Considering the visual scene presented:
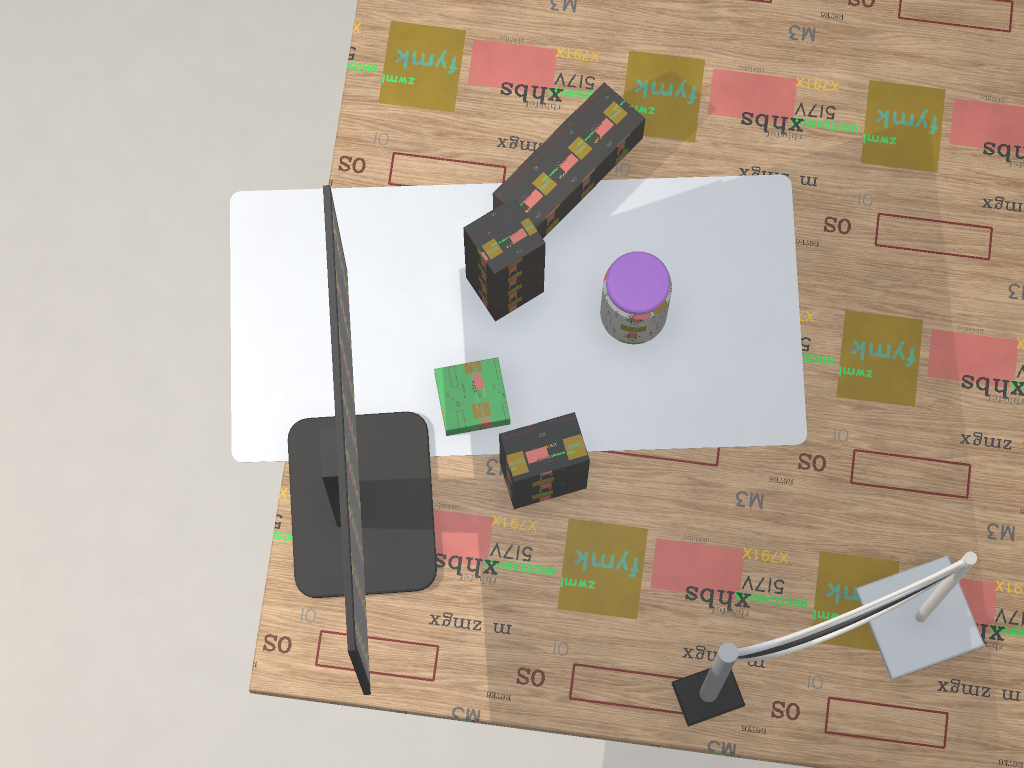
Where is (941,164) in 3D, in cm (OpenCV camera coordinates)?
(53.4, -27.3, 335.7)

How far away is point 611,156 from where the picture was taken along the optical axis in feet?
10.823

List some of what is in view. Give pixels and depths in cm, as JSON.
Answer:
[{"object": "monitor", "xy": [382, 487], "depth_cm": 324.0}]

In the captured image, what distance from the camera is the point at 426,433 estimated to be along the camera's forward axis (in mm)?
3257

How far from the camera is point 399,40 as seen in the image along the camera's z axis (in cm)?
339.9

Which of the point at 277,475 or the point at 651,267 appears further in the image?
the point at 277,475

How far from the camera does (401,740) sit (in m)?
3.834

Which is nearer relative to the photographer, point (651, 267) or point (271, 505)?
point (651, 267)

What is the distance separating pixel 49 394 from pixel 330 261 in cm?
122.5

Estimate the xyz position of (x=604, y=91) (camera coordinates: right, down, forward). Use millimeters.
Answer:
(113, -358, 3304)

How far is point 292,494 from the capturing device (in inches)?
127.49

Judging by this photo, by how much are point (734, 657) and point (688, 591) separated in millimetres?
342

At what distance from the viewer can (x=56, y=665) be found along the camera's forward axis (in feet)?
12.670

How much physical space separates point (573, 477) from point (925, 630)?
1.493 feet

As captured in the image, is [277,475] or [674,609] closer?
[674,609]

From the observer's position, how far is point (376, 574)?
3.213 metres

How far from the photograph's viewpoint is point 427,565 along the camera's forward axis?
3216 mm

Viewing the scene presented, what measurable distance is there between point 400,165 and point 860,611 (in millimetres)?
847
